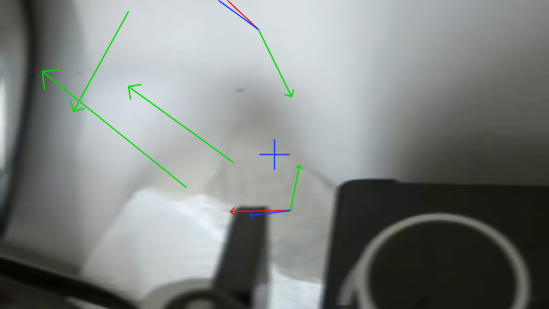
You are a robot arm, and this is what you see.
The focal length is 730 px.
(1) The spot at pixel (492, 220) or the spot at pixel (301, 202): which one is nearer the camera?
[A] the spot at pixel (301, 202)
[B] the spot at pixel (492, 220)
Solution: B
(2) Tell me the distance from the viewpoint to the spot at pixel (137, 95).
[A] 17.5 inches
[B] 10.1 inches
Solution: B
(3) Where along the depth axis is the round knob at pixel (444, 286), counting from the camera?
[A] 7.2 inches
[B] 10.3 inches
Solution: A
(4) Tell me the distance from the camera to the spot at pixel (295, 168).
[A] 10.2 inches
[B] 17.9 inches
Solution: A
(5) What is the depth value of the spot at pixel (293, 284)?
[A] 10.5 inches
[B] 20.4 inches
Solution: A
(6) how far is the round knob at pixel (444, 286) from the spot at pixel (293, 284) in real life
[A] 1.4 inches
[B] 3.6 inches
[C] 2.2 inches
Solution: B
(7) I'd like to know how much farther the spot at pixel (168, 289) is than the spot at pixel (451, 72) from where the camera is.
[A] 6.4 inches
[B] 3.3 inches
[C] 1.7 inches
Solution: B
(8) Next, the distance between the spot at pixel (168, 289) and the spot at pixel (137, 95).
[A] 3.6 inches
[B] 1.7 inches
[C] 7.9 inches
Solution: A
